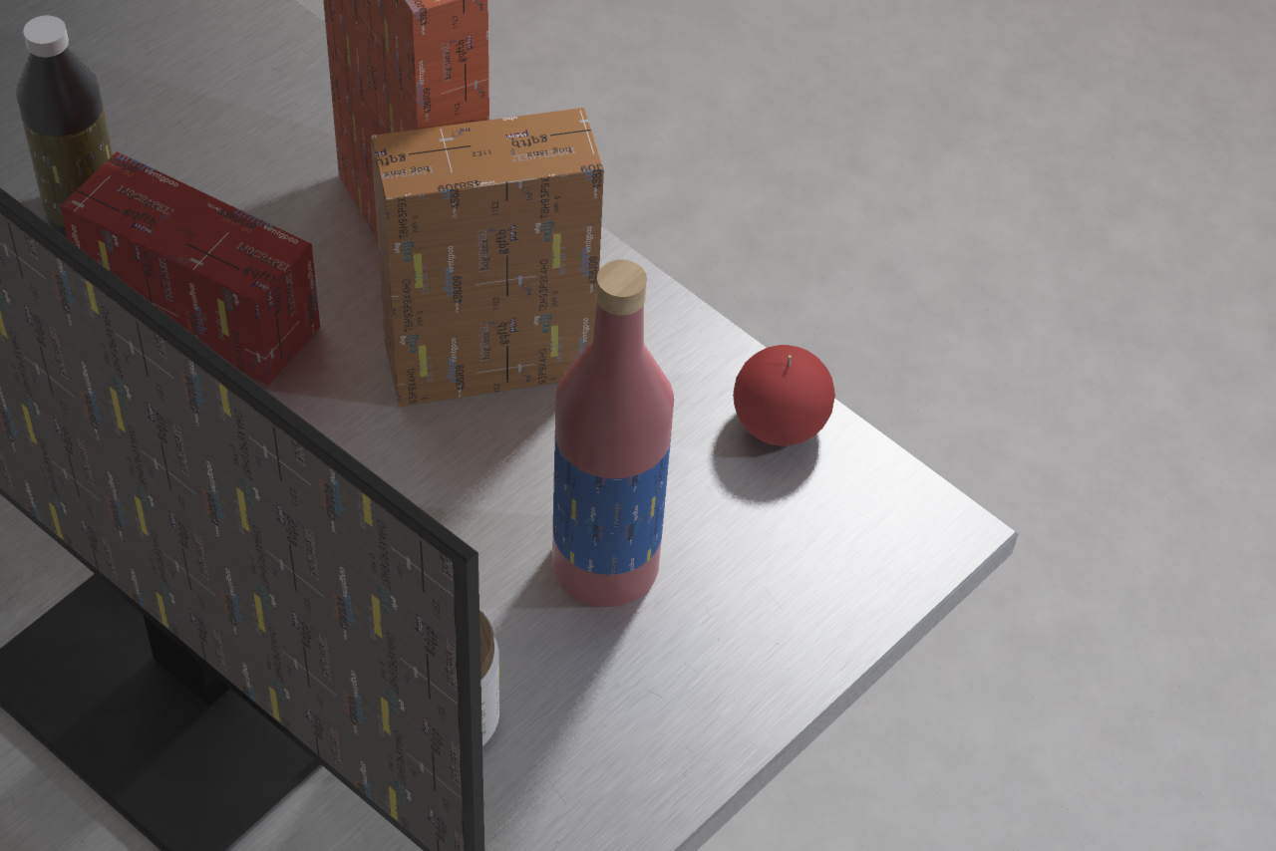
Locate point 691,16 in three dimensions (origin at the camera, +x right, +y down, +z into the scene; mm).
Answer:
(73, -560, 3056)

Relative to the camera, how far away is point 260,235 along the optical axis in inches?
64.16

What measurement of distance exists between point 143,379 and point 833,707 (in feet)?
1.844

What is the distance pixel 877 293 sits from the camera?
9.049 ft

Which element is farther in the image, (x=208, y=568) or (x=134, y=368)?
(x=208, y=568)

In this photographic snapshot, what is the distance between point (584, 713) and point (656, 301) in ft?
1.227

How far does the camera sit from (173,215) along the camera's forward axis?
1.638m

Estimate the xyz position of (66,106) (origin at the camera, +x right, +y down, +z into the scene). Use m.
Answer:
(-0.419, -0.234, 1.639)

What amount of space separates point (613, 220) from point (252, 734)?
143.7 centimetres

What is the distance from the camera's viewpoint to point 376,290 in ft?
5.670

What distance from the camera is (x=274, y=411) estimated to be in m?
1.096

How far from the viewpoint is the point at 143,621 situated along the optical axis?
1.522 meters

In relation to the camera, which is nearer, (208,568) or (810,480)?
(208,568)

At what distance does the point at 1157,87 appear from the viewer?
3.010 meters

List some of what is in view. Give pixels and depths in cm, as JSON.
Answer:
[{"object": "bottle", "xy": [611, 451], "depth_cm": 141.7}]

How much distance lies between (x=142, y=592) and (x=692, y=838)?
0.386 metres

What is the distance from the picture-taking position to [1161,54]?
3051 mm

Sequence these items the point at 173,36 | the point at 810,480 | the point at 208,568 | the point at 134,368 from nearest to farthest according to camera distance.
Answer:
the point at 134,368
the point at 208,568
the point at 810,480
the point at 173,36
